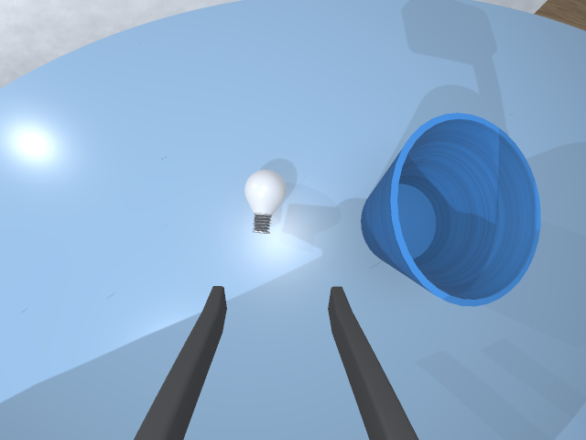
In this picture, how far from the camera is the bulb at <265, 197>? About 0.186 meters.
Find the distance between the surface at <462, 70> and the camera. About 0.229 meters.
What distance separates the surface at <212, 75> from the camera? About 0.218 meters.
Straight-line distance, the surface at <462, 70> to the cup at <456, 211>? About 0.142 meters.
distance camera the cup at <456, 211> About 0.187 meters.
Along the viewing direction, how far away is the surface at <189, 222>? About 0.208 meters.
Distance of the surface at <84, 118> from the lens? About 0.211 meters.
